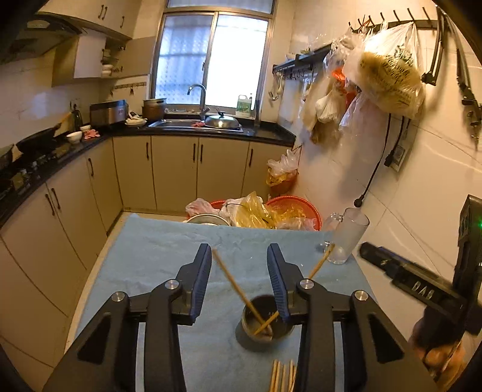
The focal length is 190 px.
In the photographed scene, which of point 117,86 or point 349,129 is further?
point 117,86

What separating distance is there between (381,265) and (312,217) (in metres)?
0.772

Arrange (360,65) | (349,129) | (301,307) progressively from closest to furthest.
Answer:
1. (301,307)
2. (360,65)
3. (349,129)

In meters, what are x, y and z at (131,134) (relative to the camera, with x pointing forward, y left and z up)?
(1.154, 0.812, 0.497)

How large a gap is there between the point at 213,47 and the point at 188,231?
182.1 centimetres

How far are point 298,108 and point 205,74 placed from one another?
100.2 cm

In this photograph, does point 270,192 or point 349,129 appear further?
point 270,192

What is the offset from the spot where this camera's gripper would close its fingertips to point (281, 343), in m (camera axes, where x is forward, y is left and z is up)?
(0.136, -0.078, -0.234)

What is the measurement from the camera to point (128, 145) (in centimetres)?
118.8

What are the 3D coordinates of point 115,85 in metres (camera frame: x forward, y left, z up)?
(1.295, 1.277, 1.187)

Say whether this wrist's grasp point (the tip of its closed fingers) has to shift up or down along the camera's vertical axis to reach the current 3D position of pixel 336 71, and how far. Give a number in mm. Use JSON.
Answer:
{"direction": "up", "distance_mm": 566}

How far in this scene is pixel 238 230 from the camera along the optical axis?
0.531 metres

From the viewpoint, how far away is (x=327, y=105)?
71.3 cm

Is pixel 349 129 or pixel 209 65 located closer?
pixel 349 129

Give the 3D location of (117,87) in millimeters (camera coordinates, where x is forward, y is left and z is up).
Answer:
(1312, 1251, 1164)

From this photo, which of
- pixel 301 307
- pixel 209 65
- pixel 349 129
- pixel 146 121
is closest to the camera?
pixel 301 307

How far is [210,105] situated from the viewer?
5.505ft

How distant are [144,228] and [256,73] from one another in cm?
178.0

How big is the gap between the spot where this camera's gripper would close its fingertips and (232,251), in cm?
34.0

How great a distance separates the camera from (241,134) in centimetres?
127.9

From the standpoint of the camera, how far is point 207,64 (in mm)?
1437

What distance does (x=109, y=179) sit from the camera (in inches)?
47.52

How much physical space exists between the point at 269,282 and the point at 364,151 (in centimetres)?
53.7

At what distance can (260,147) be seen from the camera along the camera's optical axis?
131.1cm

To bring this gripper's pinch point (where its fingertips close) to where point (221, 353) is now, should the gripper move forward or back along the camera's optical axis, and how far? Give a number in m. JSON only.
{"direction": "forward", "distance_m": 0.110}

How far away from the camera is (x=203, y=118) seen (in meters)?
1.478

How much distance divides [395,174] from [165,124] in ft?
4.937
